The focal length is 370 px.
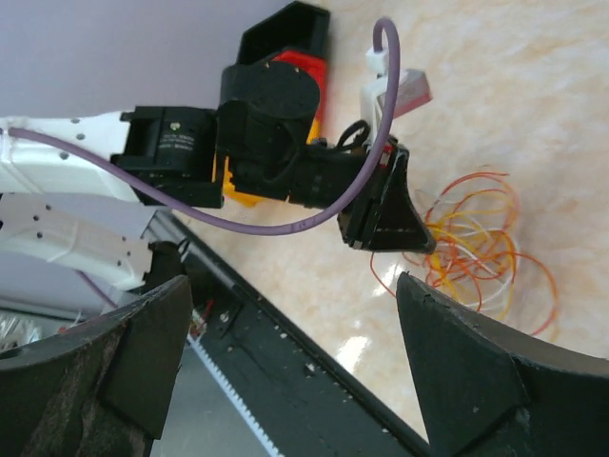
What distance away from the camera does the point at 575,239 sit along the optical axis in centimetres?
35.5

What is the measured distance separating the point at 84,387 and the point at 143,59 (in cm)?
80.1

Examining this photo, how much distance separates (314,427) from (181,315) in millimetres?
381

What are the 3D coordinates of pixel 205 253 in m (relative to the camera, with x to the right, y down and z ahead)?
(-0.186, 0.041, 0.699)

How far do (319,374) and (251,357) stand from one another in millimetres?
120

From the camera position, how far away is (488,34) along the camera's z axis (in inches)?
19.26

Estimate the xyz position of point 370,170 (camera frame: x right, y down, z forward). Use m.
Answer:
(0.049, -0.045, 0.278)

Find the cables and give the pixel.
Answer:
(476,248)

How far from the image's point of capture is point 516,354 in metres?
0.07

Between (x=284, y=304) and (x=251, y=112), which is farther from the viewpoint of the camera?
(x=284, y=304)

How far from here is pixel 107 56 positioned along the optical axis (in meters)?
0.69

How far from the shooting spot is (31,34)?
2.015ft

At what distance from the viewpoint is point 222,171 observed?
293mm

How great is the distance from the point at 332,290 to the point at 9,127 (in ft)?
1.25

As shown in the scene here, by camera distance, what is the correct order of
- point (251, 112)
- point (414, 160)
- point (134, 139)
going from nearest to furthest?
point (251, 112)
point (134, 139)
point (414, 160)

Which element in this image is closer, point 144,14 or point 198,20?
point 144,14

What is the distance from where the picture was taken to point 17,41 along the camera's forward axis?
60.7 cm

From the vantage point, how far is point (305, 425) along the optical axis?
0.46 m
